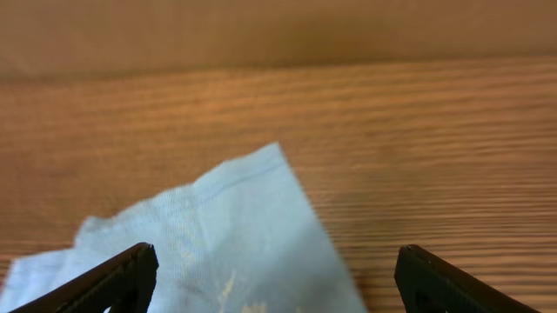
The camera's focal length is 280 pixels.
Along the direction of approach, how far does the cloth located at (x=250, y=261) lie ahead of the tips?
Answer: 41 mm
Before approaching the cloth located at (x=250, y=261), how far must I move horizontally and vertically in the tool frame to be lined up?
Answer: Left: 14 mm, then down: 42 mm
